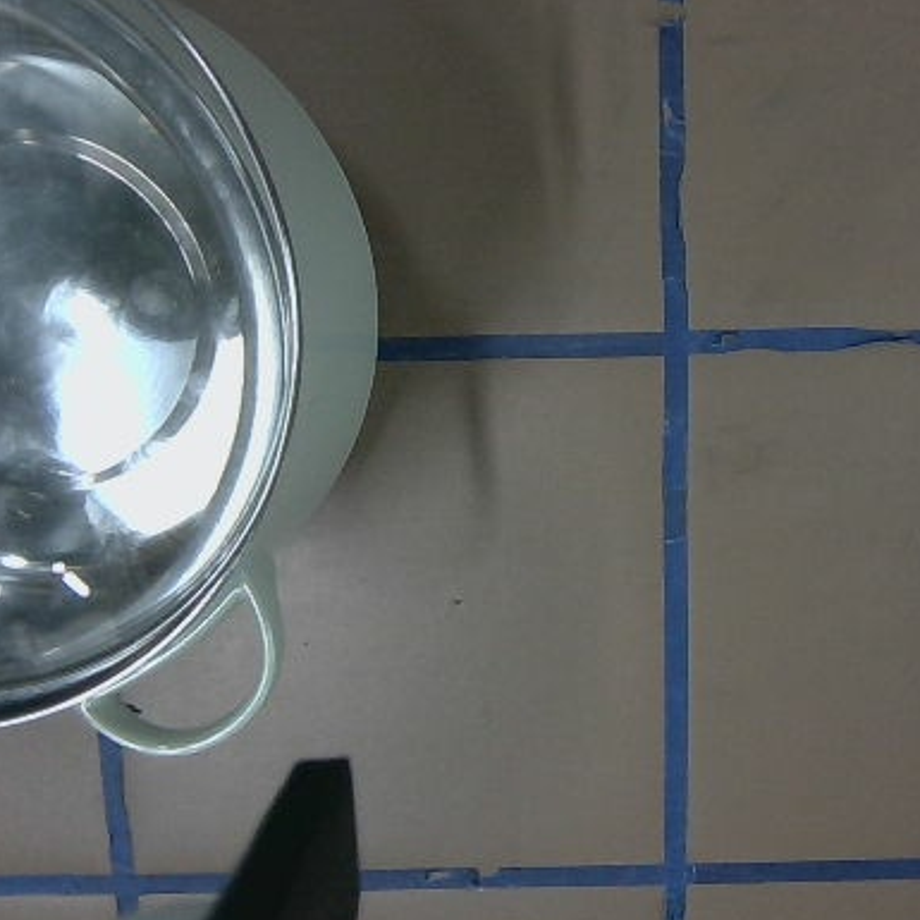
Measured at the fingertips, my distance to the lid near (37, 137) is 0.341 m.
